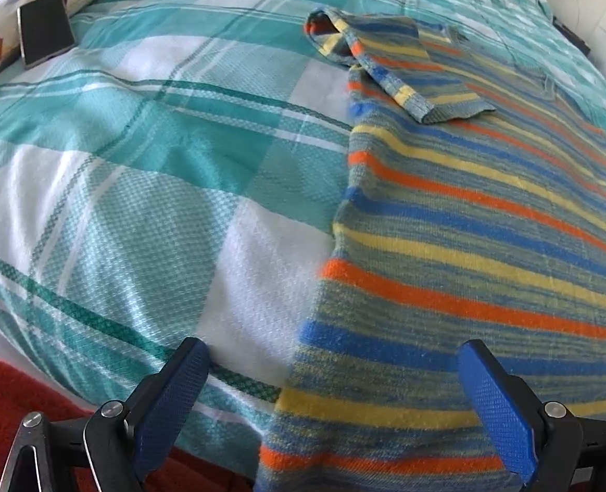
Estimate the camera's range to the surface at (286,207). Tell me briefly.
About 16.3cm from the camera.
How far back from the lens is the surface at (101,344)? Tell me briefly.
Maybe 12.1cm.
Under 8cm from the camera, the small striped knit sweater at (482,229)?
no
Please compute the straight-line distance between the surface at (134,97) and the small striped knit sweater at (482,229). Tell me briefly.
About 25.3cm.
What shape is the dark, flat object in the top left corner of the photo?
It is roughly rectangular.
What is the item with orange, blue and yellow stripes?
A knit sweater
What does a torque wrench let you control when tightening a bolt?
It lets you control how much turning force is applied to the bolt.
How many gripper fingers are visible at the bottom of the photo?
There are two gripper fingers.
